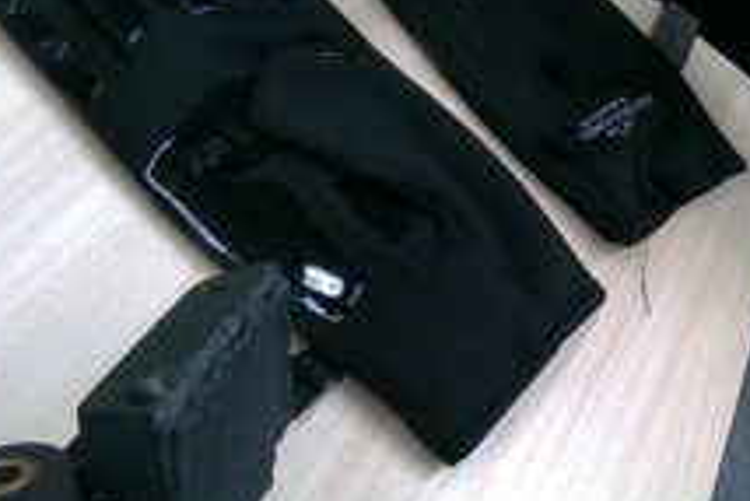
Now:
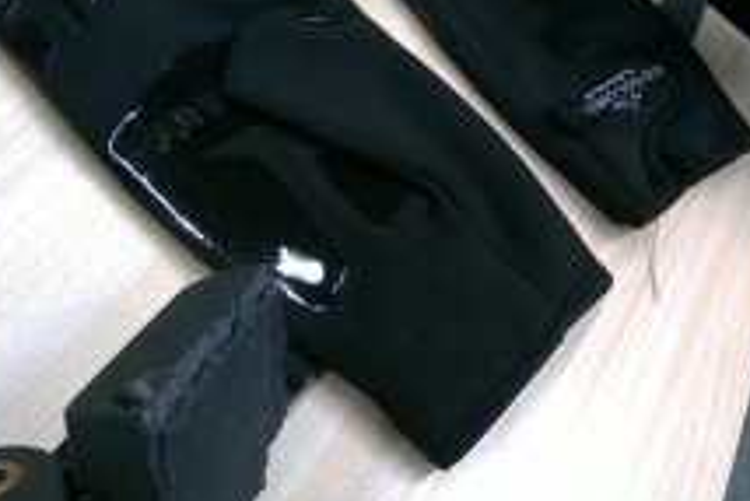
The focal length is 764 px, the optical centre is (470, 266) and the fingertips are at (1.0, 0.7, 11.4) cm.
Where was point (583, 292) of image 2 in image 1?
[579, 304]
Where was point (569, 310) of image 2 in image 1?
[565, 321]
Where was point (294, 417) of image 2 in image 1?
[314, 418]
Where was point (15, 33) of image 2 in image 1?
[65, 71]
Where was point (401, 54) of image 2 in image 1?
[409, 86]
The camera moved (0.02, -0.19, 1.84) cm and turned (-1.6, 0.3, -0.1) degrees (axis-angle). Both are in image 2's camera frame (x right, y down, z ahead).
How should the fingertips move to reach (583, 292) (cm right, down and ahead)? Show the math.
Same point in image 1: (579, 304)
Lens distortion: small
Corrected for the turn = (579, 304) rotated by (1.6, -0.3, 0.1) degrees = (575, 283)
Parallax in y = 283 - 292 = -9 px, too small to triangulate
Estimated depth ~ 21.2 cm
Right of the camera = (x - centre x) * depth / focal length = (583 - 470) * 21.2 / 764 = 3.1 cm
Down from the camera = (y - centre y) * depth / focal length = (292 - 266) * 21.2 / 764 = 0.7 cm
Offset = (right, down, depth) - fingertips = (3.1, 0.7, 21.2) - (1.0, 0.7, 11.4) = (2.1, 0.0, 9.8) cm
Between the fingers? no
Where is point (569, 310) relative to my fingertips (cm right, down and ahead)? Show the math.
Same point in image 1: (565, 321)
Lens distortion: small
Corrected for the turn = (565, 321) rotated by (1.6, -0.3, 0.1) degrees = (561, 300)
Parallax in y = 300 - 310 = -10 px
Pixels from centre = 300 - 266 = 34 px
Depth = (focal length * move down - pixels from centre * move ahead) / parallax = (764 * (-0.19) - 34 * 1.84) / (-10) = (-145.16 - 62.56) / (-10) = -207.72 / (-10) = 20.8 cm
Right of the camera = (x - centre x) * depth / focal length = (569 - 470) * 20.8 / 764 = 2.7 cm
Down from the camera = (y - centre y) * depth / focal length = (310 - 266) * 20.8 / 764 = 1.2 cm
Offset = (right, down, depth) - fingertips = (2.7, 1.2, 20.8) - (1.0, 0.7, 11.4) = (1.7, 0.5, 9.4) cm
Between the fingers? no
